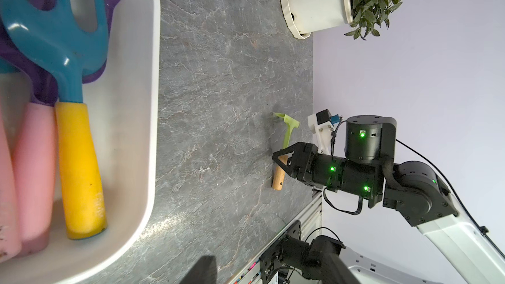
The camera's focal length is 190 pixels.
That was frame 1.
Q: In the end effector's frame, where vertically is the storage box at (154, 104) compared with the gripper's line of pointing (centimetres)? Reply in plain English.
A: In the wrist view, the vertical jog that puts the tool tip in line with the storage box at (154, 104) is 5.0 centimeters up.
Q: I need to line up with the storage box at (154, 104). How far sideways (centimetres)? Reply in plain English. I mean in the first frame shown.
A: Centering the tool tip on the storage box at (154, 104) calls for a sideways translation of 9.6 centimeters to the left.
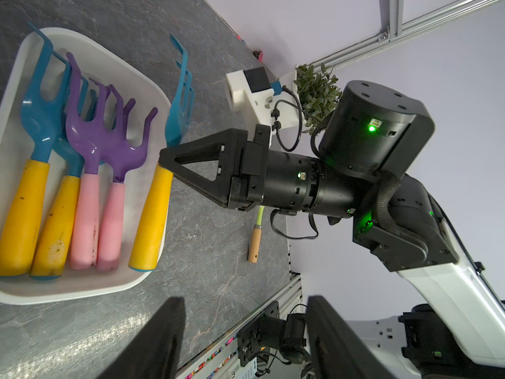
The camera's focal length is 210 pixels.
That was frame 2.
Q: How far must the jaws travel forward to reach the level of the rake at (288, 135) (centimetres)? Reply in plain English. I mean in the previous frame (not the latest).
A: Counting only the direction the gripper points, the rake at (288, 135) is ahead of the jaw tips by 34.5 centimeters.
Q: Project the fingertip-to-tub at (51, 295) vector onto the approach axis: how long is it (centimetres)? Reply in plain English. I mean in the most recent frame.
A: The forward distance from the fingertips along the approach axis to the tub at (51, 295) is 6.1 centimeters.
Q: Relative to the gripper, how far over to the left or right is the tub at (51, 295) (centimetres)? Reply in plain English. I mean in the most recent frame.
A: The left/right gap between the gripper fingers and the tub at (51, 295) measures 16.3 centimeters to the left.
